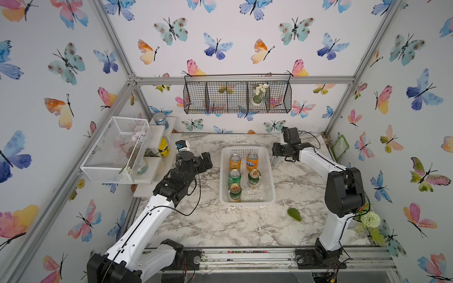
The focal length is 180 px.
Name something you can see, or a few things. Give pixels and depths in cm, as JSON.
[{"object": "green leaf", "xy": [293, 211], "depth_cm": 87.8}, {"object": "white flowers in vase", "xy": [256, 99], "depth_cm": 97.4}]
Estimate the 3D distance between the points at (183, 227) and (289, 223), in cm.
50.9
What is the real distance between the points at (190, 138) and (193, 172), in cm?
60.4
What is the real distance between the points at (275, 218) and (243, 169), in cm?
32.1
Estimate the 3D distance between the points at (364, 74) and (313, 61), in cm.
27.0
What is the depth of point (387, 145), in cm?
77.5
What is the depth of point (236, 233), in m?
0.828
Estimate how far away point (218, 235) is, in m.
0.819
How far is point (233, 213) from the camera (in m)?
0.887
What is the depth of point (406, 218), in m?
0.685
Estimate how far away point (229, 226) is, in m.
0.846
